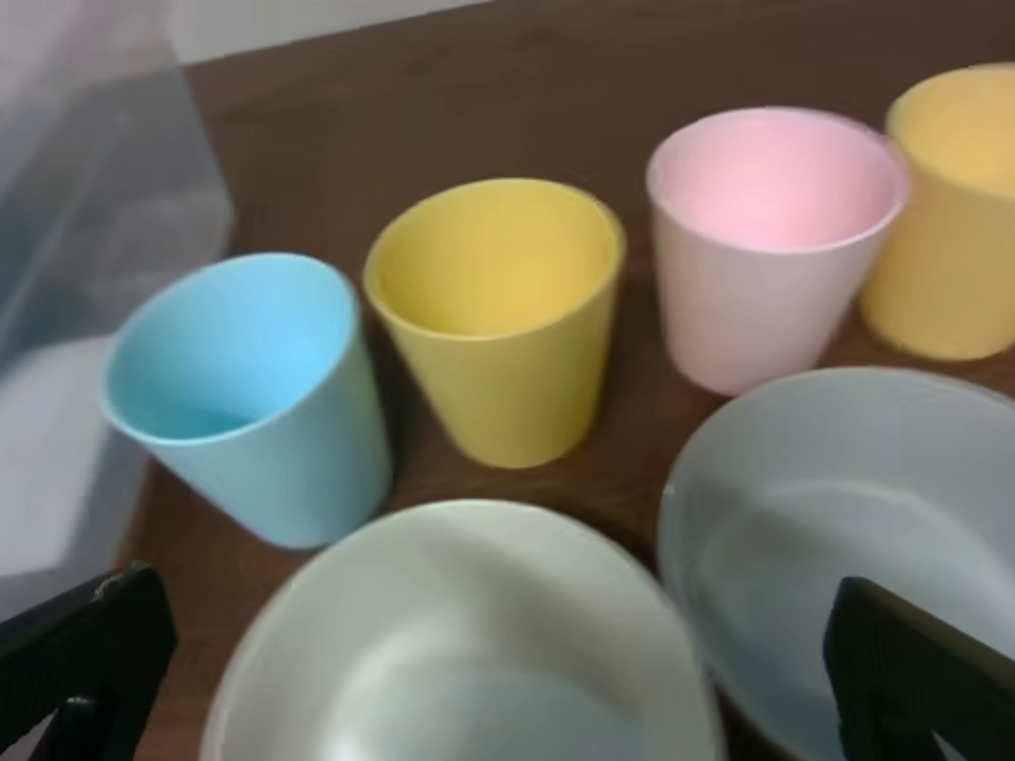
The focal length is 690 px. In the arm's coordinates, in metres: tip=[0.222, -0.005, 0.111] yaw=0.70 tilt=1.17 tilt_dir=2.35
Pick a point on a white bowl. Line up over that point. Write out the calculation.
White bowl: at (464, 637)
Going straight down, the gripper lands: below the picture
Error right in the picture: about -0.029 m
Error up in the picture: about 0.046 m
Picture right, in the arm's axes = (cos(yaw), sin(yaw)) = (cos(0.70), sin(0.70)) = (0.765, 0.644)
Picture up, in the arm's axes = (-sin(yaw), cos(yaw)) = (-0.644, 0.765)
Move = error right * picture right + error up * picture up = -0.029 * (0.765, 0.644) + 0.046 * (-0.644, 0.765) = (-0.052, 0.017) m
Goal = tip + move = (0.222, -0.005) + (-0.052, 0.017) = (0.170, 0.012) m
Length of the move = sqrt((-0.052)^2 + 0.017^2) = 0.055 m
Lined up already (within 0.02 m)? 0.055 >= 0.02, so no
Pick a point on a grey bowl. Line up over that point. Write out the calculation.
Grey bowl: at (918, 531)
Going straight down, the gripper lands: below the picture
Error right in the picture: about 0.116 m
Error up in the picture: about 0.072 m
Picture right, in the arm's axes = (cos(yaw), sin(yaw)) = (cos(0.70), sin(0.70)) = (0.765, 0.644)
Picture up, in the arm's axes = (-sin(yaw), cos(yaw)) = (-0.644, 0.765)
Move = error right * picture right + error up * picture up = 0.116 * (0.765, 0.644) + 0.072 * (-0.644, 0.765) = (0.042, 0.130) m
Goal = tip + move = (0.222, -0.005) + (0.042, 0.130) = (0.264, 0.125) m
Length of the move = sqrt(0.042^2 + 0.130^2) = 0.137 m
Lined up already (within 0.02 m)? 0.137 >= 0.02, so no
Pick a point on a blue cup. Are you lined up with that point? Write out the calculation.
Blue cup: at (252, 392)
Going straight down, the gripper lands: below the picture
Error right in the picture: about -0.103 m
Error up in the picture: about 0.126 m
Picture right, in the arm's axes = (cos(yaw), sin(yaw)) = (cos(0.70), sin(0.70)) = (0.765, 0.644)
Picture up, in the arm's axes = (-sin(yaw), cos(yaw)) = (-0.644, 0.765)
Move = error right * picture right + error up * picture up = -0.103 * (0.765, 0.644) + 0.126 * (-0.644, 0.765) = (-0.160, 0.030) m
Goal = tip + move = (0.222, -0.005) + (-0.160, 0.030) = (0.062, 0.025) m
Length of the move = sqrt((-0.160)^2 + 0.030^2) = 0.163 m
Lined up (within 0.02 m)? 0.163 >= 0.02, so no
